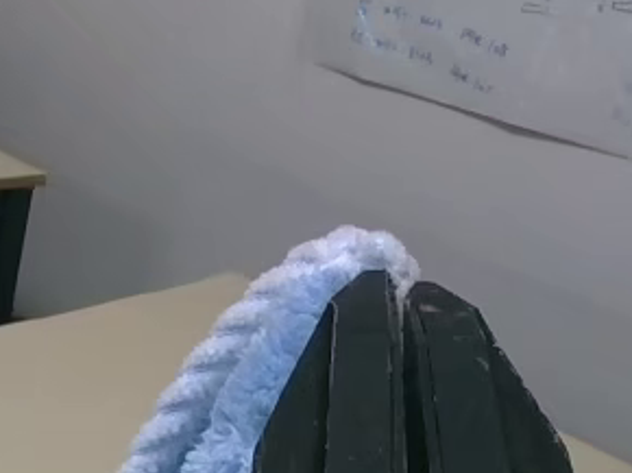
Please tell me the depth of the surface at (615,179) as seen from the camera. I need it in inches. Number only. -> 44.1
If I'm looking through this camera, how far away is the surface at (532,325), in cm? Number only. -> 121.0
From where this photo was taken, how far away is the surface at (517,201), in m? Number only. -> 1.198
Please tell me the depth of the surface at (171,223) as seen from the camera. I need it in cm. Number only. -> 155.8
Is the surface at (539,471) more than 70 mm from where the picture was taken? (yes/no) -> Yes
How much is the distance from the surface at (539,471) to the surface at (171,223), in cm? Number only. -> 150.1
